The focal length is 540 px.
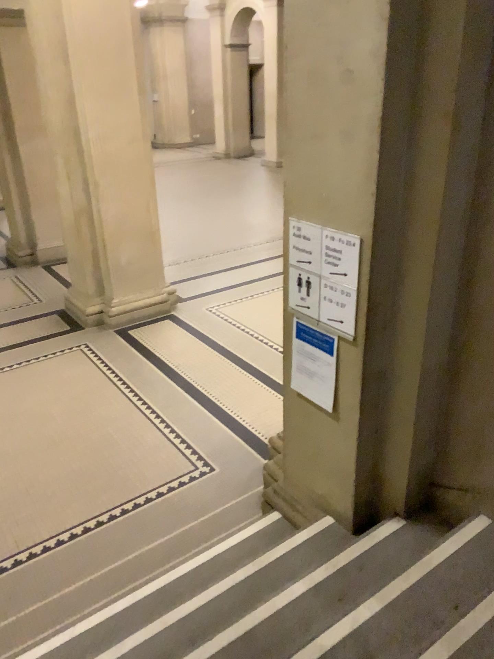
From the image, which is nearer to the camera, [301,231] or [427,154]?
[427,154]

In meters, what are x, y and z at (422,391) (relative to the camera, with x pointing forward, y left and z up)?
(2.33, -0.76, -0.30)

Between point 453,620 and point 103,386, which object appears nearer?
point 453,620

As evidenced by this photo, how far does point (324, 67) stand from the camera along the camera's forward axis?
2.03 m

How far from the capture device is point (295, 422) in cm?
283

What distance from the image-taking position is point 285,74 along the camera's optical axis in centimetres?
219

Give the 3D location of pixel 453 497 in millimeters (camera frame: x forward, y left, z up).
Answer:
(2488, -948, -799)

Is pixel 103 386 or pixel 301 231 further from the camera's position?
pixel 103 386

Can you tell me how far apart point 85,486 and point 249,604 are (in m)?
1.66

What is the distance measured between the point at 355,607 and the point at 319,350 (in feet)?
3.46

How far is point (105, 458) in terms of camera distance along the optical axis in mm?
3785

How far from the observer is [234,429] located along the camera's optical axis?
4043 millimetres

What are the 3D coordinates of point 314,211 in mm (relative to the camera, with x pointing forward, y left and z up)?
(2291, -287, 469)

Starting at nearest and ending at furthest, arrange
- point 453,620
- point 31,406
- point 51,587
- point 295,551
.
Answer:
1. point 453,620
2. point 295,551
3. point 51,587
4. point 31,406

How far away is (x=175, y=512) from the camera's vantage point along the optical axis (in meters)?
3.31

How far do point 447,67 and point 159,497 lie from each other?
9.27 feet

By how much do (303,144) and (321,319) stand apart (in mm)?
756

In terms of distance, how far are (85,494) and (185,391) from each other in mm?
1303

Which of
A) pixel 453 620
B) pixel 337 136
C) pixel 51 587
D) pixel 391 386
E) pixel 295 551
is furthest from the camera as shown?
pixel 51 587

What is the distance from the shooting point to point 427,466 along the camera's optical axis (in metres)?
2.53

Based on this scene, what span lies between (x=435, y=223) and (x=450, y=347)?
1.90ft

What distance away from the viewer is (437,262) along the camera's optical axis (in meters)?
2.10

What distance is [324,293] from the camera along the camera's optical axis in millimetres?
2383
